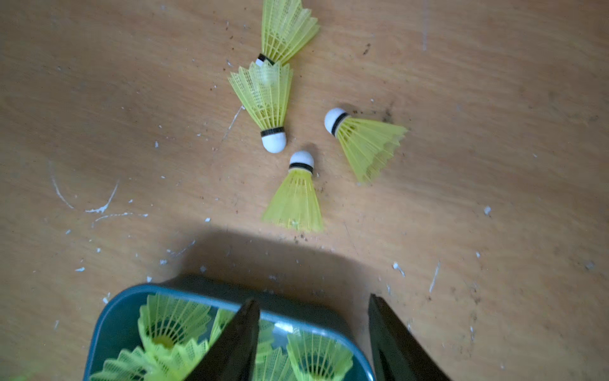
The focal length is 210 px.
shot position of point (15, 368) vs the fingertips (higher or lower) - lower
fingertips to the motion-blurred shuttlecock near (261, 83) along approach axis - 0.18 metres
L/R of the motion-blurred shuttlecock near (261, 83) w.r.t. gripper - left
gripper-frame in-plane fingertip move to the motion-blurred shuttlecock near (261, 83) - left by 0.05 metres / up by 0.08 metres
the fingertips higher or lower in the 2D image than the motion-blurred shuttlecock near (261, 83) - lower
